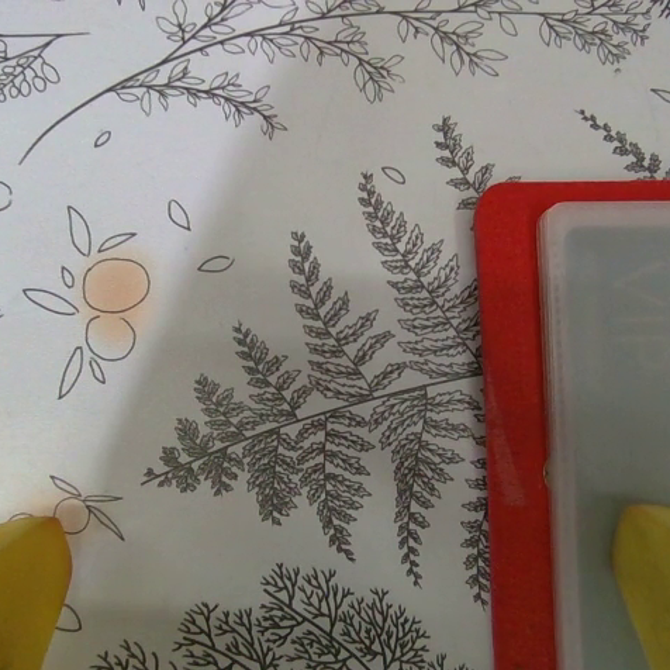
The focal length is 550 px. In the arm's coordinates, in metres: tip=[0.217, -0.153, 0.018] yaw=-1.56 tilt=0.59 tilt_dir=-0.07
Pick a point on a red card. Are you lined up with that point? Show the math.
Red card: at (511, 207)
Where the gripper would land: (338, 531)
Gap right in the image ≈ 0.034 m
Gap up in the image ≈ 0.060 m
Image right, in the arm's axes = (cos(yaw), sin(yaw)) = (cos(-1.56), sin(-1.56)) = (0.011, -1.000)
Image up, in the arm's axes = (-sin(yaw), cos(yaw)) = (1.000, 0.011)
Move = gap right × image right + gap up × image up = 0.034 × (0.011, -1.000) + 0.060 × (1.000, 0.011) = (0.060, -0.033) m
Goal = tip + move = (0.217, -0.153) + (0.060, -0.033) = (0.277, -0.186) m
Length of the move = √(0.060² + (-0.033)²) = 0.068 m
Lined up (within 0.02 m)? 0.068 ≥ 0.02, so no
